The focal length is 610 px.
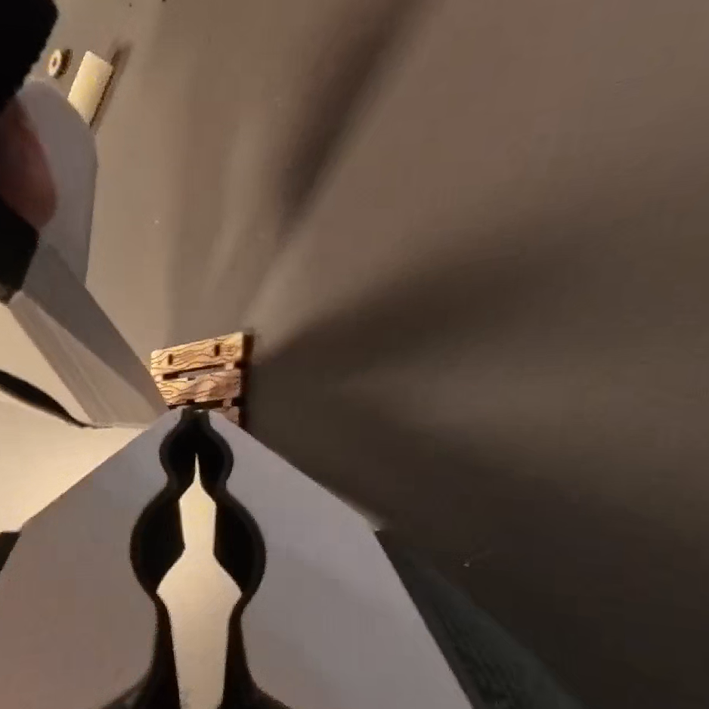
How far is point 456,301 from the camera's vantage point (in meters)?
0.13

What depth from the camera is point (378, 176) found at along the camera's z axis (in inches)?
5.60

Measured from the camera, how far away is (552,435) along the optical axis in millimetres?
111

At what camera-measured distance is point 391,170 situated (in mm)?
141

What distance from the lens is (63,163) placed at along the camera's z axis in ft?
0.41

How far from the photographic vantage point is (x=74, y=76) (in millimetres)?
227

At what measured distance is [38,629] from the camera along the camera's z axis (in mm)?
66

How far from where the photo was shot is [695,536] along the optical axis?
0.10 metres
